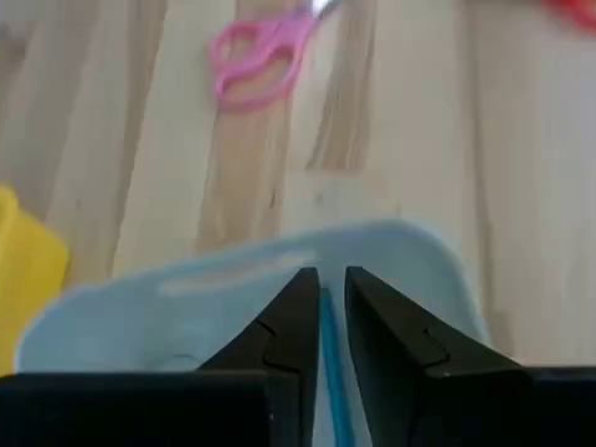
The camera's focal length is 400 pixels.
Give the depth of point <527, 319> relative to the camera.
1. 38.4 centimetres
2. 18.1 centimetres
2.
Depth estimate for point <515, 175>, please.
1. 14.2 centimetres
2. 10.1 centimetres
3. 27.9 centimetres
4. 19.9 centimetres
4.
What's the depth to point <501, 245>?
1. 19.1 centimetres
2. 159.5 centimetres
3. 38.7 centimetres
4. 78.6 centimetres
1.
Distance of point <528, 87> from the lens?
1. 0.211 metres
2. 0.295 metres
1.
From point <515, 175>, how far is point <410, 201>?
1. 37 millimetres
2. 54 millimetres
2.
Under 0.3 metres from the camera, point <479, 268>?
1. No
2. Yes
2.
